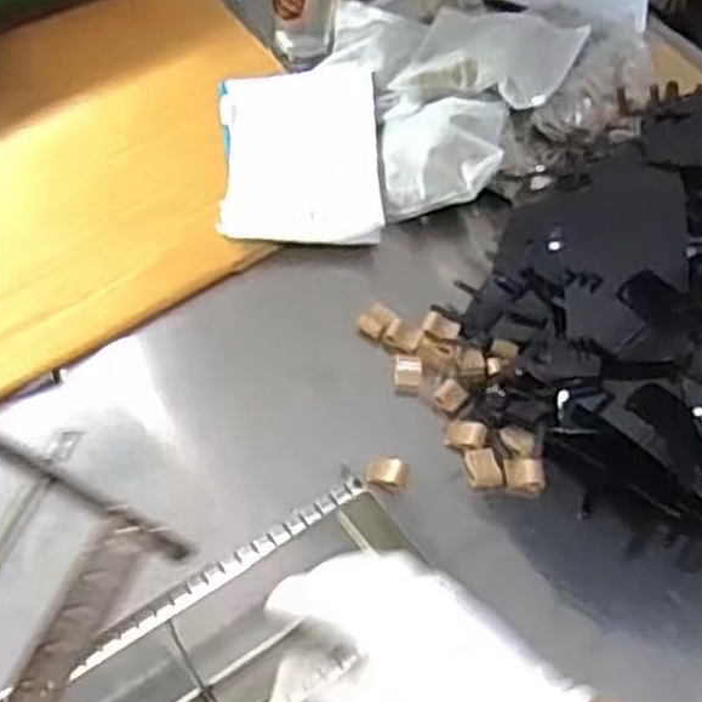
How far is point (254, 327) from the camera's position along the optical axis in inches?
28.18

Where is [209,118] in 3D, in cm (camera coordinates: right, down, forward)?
(-12.8, -20.5, 81.9)

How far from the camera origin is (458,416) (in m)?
0.692

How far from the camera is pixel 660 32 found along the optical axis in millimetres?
978

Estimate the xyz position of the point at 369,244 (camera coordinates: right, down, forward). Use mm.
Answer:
(13, -88, 777)

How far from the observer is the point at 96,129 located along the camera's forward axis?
31.89 inches

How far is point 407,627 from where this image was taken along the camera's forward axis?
1.524ft

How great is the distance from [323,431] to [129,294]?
0.638 ft

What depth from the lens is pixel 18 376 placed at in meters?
0.667

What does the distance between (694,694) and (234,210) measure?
513 millimetres

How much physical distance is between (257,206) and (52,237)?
172 mm

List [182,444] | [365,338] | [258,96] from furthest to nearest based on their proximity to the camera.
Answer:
1. [258,96]
2. [365,338]
3. [182,444]

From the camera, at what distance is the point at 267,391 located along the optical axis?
0.693 metres

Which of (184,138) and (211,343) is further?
(184,138)

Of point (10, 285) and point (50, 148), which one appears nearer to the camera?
point (10, 285)

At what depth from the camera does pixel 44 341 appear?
27.02 inches

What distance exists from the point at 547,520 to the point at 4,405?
411 mm

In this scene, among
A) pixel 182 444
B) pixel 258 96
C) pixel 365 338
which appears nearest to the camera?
pixel 182 444

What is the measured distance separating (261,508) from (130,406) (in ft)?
0.414

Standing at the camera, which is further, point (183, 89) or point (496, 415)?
point (183, 89)

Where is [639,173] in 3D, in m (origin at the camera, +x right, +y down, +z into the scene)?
(0.212, -0.130, 0.716)

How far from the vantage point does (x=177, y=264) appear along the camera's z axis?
74.3 cm

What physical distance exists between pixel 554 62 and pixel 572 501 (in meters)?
0.401
